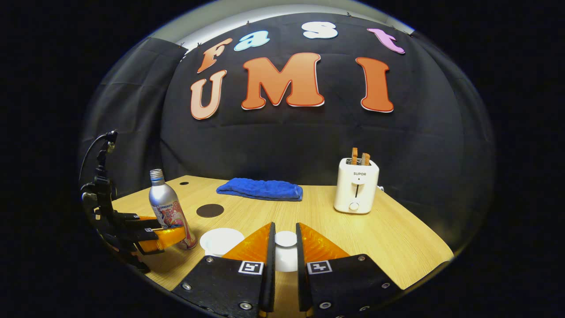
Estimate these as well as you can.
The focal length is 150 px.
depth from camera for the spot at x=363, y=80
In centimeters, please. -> 42.1
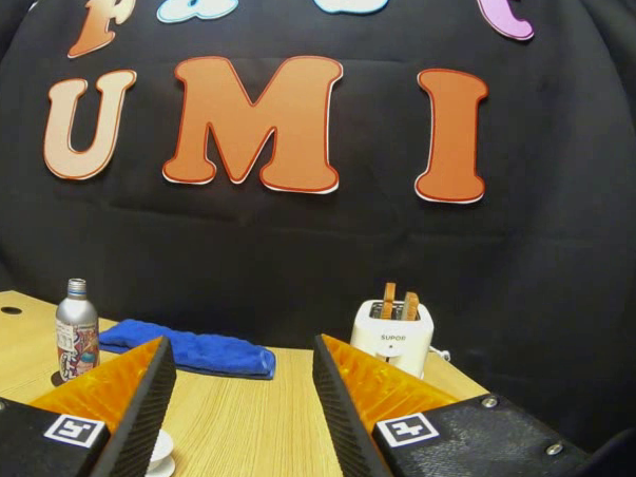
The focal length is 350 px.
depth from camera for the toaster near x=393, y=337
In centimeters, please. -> 47.0
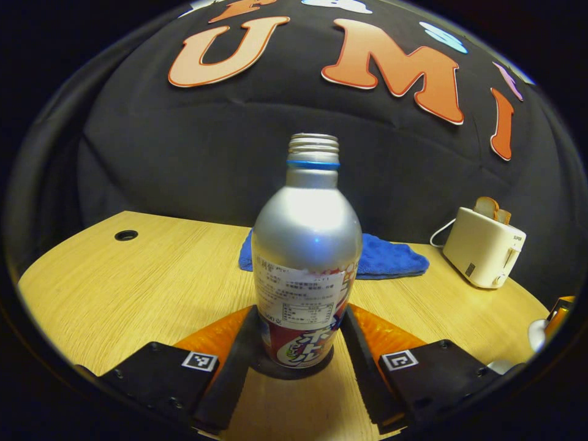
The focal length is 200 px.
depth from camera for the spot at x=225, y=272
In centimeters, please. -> 23.9
